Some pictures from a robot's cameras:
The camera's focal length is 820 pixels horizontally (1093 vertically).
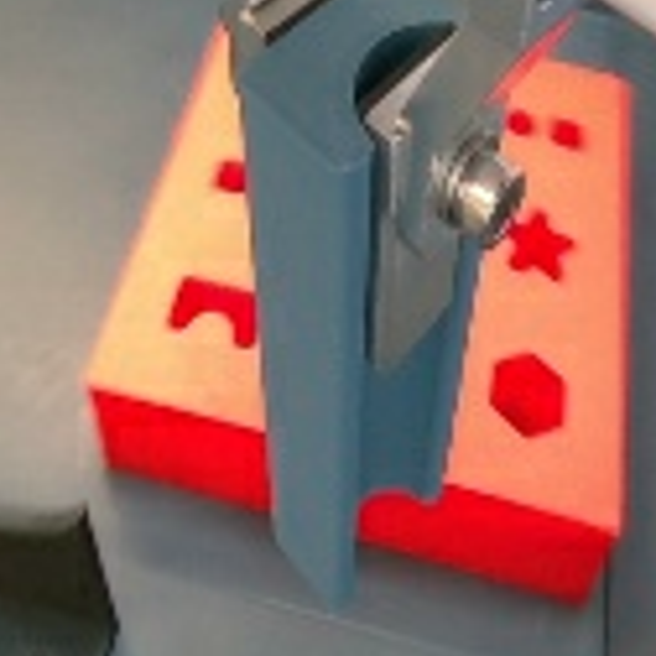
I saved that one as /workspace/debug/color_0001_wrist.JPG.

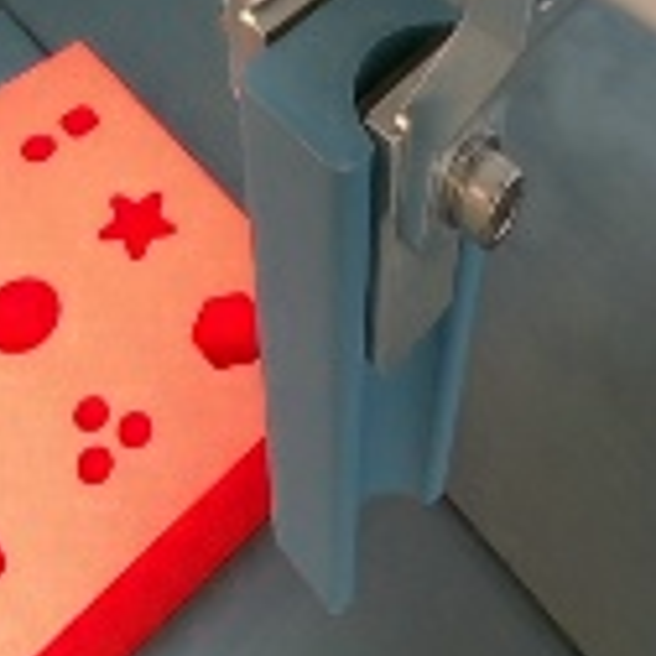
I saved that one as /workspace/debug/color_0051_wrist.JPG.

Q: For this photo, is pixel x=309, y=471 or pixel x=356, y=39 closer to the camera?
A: pixel x=356, y=39
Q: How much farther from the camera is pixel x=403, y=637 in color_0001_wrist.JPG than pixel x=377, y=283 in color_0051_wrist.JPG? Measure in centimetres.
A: 21.1
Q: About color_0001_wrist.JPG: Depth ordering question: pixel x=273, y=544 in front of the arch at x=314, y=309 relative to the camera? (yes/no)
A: no
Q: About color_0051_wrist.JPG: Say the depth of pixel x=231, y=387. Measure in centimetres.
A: 35.0
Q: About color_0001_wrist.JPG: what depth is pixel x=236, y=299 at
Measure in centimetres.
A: 37.9
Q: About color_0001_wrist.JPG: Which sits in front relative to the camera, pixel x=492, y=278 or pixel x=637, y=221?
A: pixel x=492, y=278
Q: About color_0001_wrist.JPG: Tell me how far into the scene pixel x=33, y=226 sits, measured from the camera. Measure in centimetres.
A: 46.2
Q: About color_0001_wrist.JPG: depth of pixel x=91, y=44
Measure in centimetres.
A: 54.6
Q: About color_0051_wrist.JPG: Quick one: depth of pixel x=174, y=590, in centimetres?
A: 34.1
